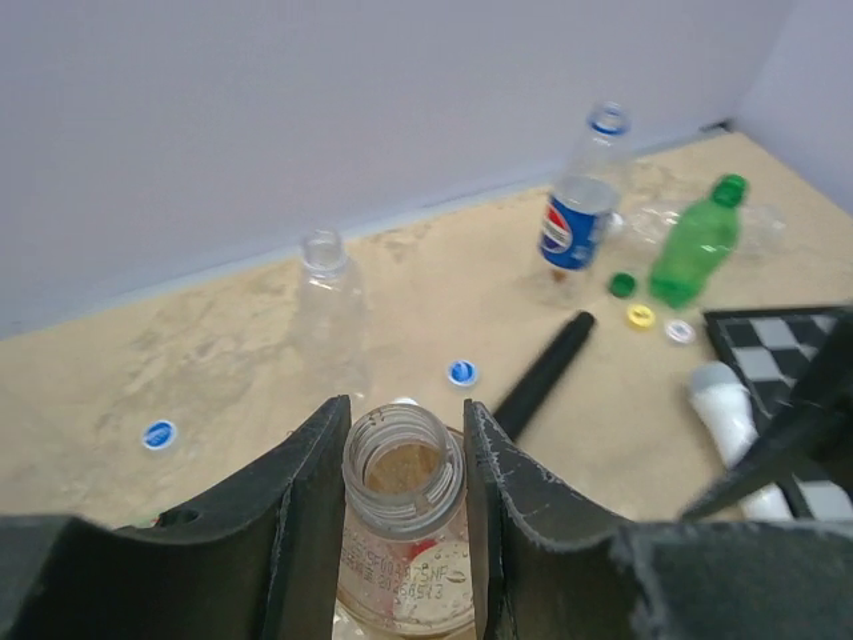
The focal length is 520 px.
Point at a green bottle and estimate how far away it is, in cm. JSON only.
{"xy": [703, 239], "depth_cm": 50.7}
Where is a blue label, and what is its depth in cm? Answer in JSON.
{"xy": [569, 240], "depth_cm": 50.3}
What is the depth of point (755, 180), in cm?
73.2
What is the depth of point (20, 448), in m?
0.475
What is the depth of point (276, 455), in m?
0.101
